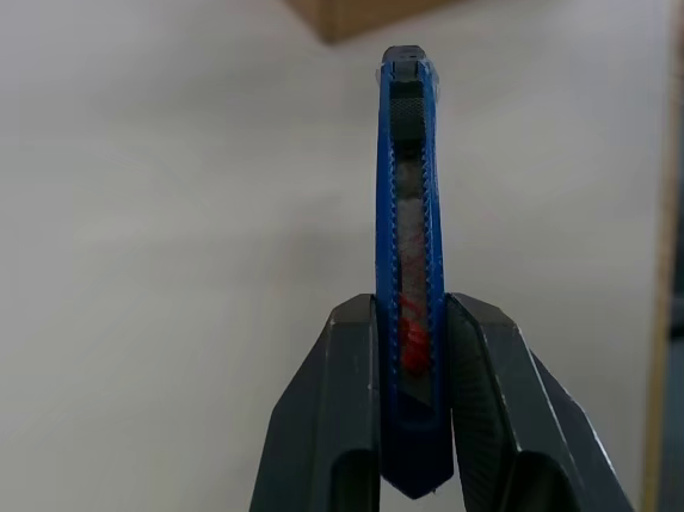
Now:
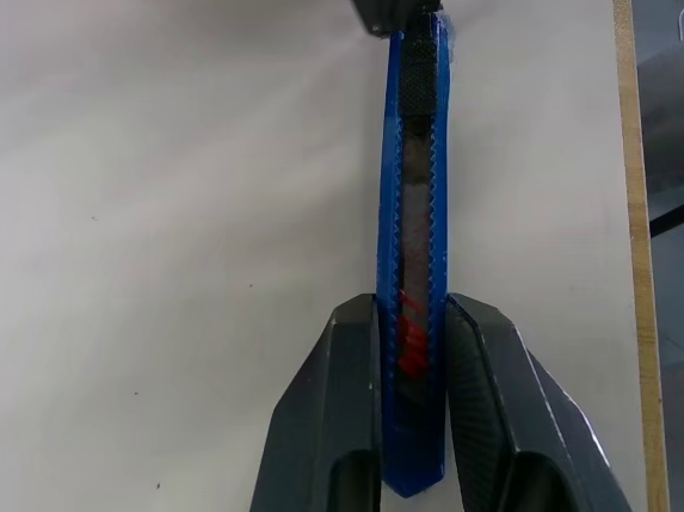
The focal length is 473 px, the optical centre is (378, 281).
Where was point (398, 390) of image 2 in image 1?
moved
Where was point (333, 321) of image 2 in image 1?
on the gripper
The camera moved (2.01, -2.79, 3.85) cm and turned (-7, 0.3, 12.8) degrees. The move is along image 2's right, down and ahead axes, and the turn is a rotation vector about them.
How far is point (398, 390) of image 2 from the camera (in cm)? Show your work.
In image 1: it moved, so can't triangulate
Depth by eye ≈ 8.9 cm
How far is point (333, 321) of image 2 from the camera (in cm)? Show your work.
In image 1: it moves with the camera, so can't triangulate
Depth by eye ≈ 8.0 cm
